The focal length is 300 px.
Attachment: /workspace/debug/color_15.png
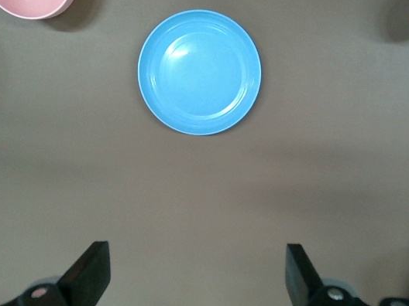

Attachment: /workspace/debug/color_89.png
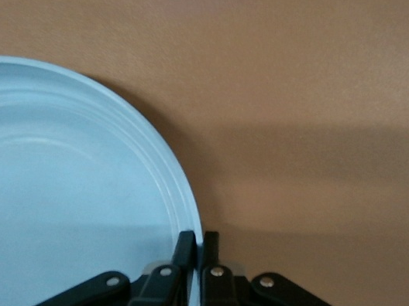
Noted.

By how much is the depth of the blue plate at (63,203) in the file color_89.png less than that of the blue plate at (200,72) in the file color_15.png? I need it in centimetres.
32.3

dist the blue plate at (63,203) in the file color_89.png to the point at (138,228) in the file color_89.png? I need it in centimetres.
4.4

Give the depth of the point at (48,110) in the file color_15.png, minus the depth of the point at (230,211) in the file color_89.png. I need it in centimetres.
36.1

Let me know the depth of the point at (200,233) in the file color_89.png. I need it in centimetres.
14.8

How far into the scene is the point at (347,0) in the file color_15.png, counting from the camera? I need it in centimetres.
46.0

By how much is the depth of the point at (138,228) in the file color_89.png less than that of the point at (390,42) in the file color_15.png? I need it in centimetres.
30.1

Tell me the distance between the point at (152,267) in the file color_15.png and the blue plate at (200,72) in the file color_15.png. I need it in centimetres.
38.2

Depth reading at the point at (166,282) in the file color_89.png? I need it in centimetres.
11.4

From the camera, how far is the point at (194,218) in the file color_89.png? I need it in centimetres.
14.9

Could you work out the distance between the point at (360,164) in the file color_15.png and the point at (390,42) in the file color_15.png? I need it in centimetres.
21.3

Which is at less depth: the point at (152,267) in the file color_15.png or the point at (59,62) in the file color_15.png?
point at (59,62) in the file color_15.png

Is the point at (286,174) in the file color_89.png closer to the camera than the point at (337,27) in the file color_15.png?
yes

